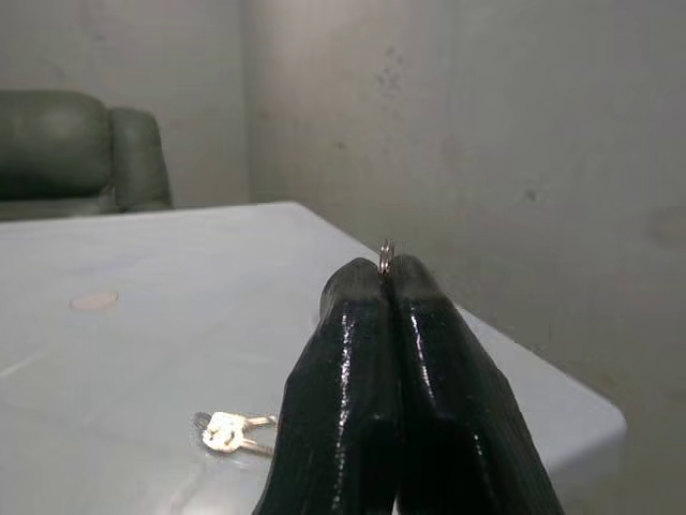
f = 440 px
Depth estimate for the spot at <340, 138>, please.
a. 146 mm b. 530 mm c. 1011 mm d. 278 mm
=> c
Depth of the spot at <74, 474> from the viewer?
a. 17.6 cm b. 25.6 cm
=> b
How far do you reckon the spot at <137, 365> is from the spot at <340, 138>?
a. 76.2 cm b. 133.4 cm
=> a
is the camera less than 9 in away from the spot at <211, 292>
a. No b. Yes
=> a
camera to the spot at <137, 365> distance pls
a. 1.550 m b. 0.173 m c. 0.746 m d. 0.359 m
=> d
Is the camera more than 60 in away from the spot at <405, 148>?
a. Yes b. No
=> b
